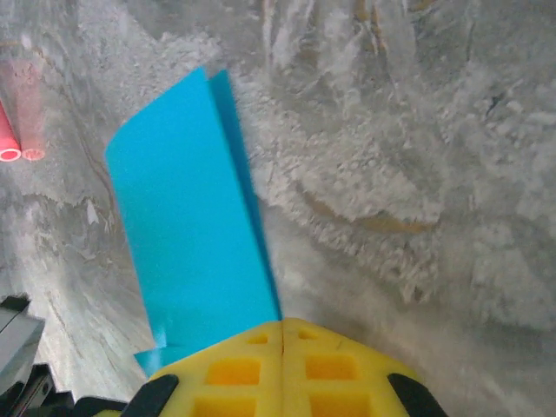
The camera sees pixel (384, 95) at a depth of 76 mm.
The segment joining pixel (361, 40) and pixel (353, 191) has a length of 35 mm.
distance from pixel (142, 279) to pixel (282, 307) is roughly 105 mm
